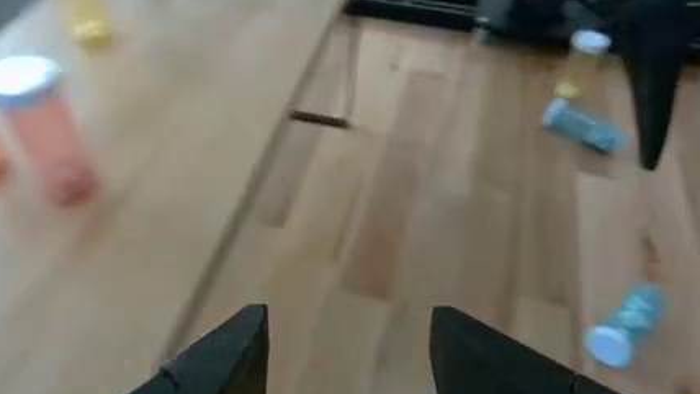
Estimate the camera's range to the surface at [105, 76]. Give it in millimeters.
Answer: 295
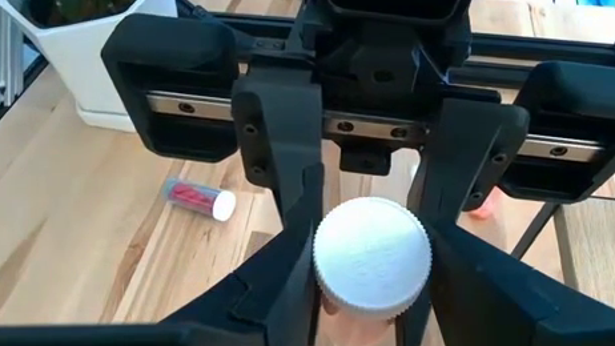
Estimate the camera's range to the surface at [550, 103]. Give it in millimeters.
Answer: 141
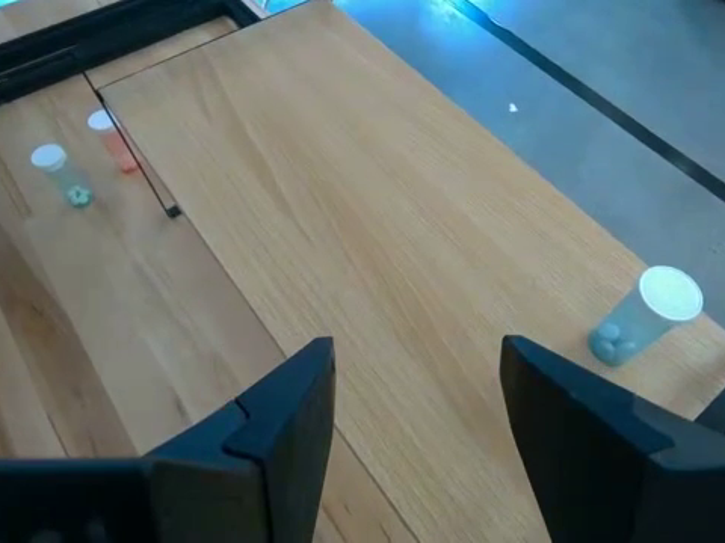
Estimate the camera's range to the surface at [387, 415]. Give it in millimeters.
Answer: 237
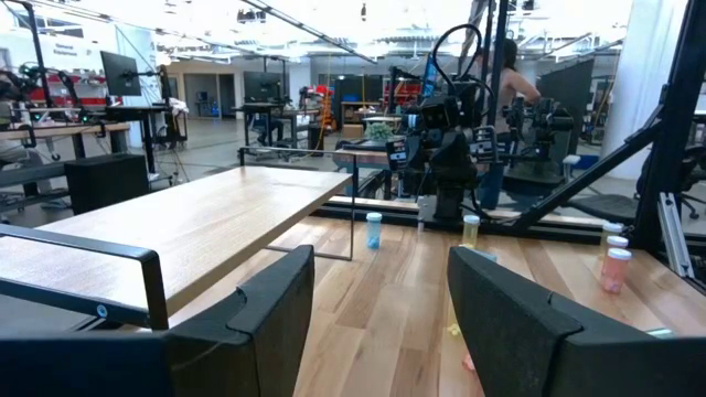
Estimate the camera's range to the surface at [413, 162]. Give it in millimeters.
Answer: 650
